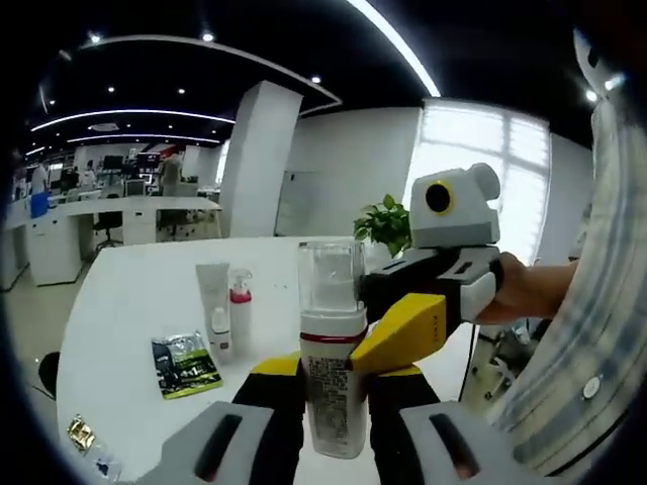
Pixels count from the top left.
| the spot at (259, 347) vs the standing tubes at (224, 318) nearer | The standing tubes at (224, 318) |
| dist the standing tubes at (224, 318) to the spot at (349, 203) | 278 centimeters |
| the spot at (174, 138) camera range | 405 centimeters |
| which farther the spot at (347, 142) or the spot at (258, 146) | The spot at (347, 142) |
